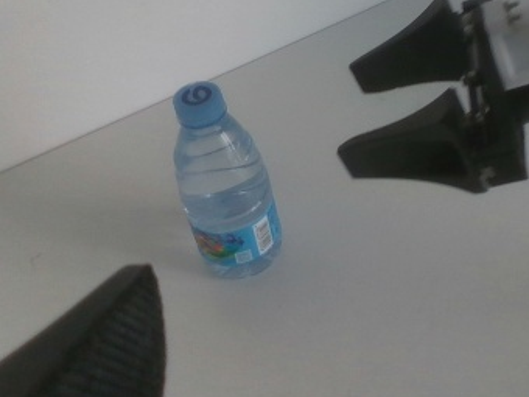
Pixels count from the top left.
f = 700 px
Quick one: is the bottle under 1 inch wide? (yes/no) Answer: No
